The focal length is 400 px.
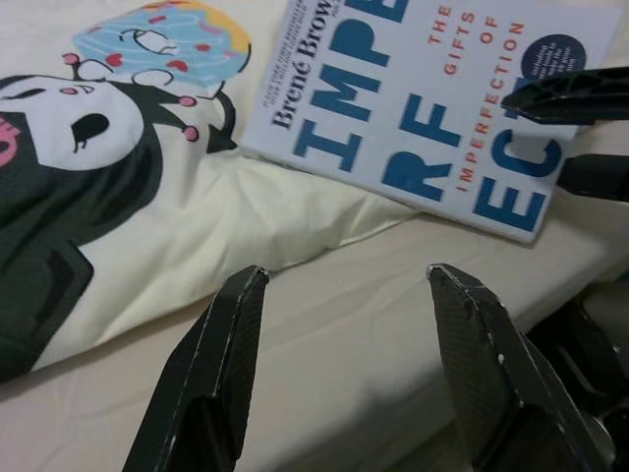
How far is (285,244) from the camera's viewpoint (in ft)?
0.77

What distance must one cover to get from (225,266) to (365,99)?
5.32 inches

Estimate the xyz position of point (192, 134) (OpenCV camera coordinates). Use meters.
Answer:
(-0.077, -0.064, 0.246)

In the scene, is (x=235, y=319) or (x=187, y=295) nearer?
(x=235, y=319)

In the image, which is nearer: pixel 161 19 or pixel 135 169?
pixel 135 169

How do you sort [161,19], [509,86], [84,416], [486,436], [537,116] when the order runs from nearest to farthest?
[486,436], [84,416], [537,116], [509,86], [161,19]

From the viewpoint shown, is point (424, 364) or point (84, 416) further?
point (424, 364)

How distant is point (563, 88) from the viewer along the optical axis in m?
0.20

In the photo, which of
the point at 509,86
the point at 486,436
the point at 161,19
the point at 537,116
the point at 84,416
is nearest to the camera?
the point at 486,436

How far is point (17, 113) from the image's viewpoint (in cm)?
23.5

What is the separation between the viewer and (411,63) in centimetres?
25.5

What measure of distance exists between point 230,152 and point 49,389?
160mm

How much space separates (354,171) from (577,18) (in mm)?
165

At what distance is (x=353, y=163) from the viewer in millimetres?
251

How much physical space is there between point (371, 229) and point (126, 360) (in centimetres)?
15.6

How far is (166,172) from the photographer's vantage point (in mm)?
234

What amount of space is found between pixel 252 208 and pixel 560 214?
0.21 metres

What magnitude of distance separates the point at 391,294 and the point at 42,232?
0.630ft

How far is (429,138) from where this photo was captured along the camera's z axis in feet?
0.82

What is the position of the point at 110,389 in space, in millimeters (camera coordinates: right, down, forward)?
(-101, 74, 197)

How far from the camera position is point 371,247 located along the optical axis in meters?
0.25

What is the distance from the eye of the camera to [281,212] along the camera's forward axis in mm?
231

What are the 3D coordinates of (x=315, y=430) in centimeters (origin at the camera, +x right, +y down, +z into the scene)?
(-0.1, 9.5, 20.0)
